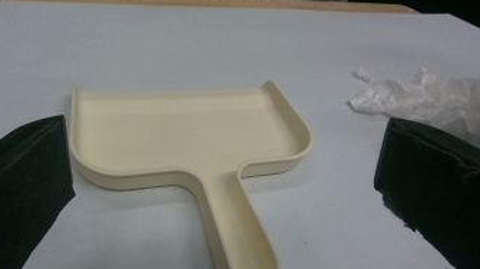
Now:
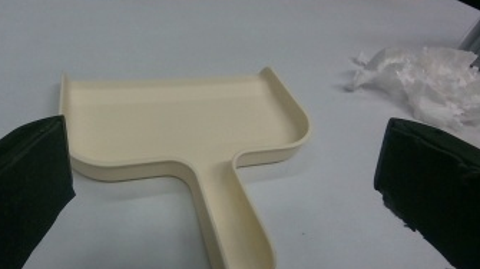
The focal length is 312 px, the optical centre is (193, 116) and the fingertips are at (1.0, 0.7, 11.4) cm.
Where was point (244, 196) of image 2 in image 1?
[248, 205]
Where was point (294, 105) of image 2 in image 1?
[296, 118]
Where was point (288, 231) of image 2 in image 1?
[291, 240]
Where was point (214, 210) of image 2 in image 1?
[220, 218]
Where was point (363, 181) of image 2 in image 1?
[363, 191]
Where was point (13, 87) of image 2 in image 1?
[26, 98]
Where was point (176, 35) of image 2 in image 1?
[181, 48]
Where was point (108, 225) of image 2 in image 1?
[116, 232]
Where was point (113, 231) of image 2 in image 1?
[121, 238]
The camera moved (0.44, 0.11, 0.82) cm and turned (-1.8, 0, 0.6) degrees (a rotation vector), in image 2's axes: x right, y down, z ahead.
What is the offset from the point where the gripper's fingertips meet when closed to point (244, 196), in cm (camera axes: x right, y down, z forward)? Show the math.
Match in image 1: (248, 205)
Lens distortion: small
Corrected for the turn = (248, 205) rotated by (1.8, 0, -0.6) degrees = (248, 194)
Parallax in x = 248 - 244 = 4 px, too small to triangulate
Depth ≈ 17.5 cm
Right of the camera = (x - centre x) · depth / focal length = (244 - 193) · 17.5 / 312 = 2.9 cm
Down from the camera = (y - centre y) · depth / focal length = (196 - 116) · 17.5 / 312 = 4.5 cm
From the fingertips = (right, down, depth) - fingertips = (2.9, 4.5, 17.5) - (1.0, 0.7, 11.4) = (1.9, 3.8, 6.1) cm
Between the fingers? no
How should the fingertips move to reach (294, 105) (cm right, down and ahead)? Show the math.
Match in image 1: (296, 118)
Lens distortion: small
Corrected for the turn = (296, 118) rotated by (1.8, 0, -0.6) degrees = (296, 107)
Parallax in x = 296 - 294 = 2 px, too small to triangulate
Depth ≈ 24.6 cm
Right of the camera = (x - centre x) · depth / focal length = (294 - 193) · 24.6 / 312 = 8.0 cm
Down from the camera = (y - centre y) · depth / focal length = (105 - 116) · 24.6 / 312 = -0.9 cm
From the fingertips = (right, down, depth) - fingertips = (8.0, -0.9, 24.6) - (1.0, 0.7, 11.4) = (7.0, -1.6, 13.2) cm
Between the fingers? no
